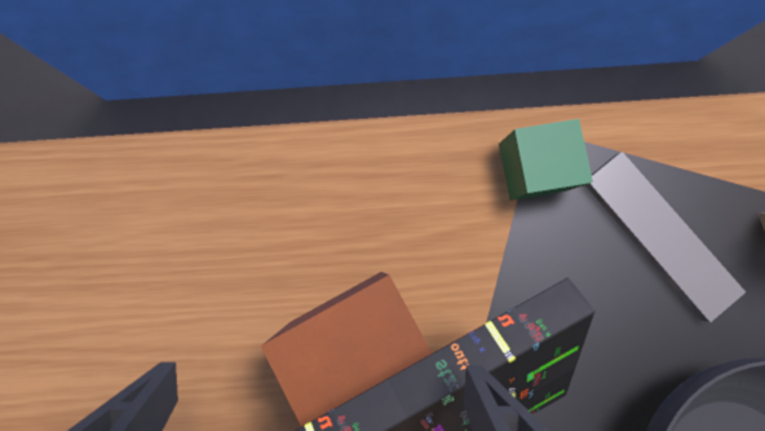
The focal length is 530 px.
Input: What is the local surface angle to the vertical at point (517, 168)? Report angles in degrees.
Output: ~1°
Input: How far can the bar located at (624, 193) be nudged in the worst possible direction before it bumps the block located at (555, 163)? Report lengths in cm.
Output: ~0.9 cm
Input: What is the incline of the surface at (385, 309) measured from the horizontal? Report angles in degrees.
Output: ~0°
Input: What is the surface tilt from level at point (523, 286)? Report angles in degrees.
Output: ~0°
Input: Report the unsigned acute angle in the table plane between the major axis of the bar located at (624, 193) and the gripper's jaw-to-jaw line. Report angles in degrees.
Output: ~51°
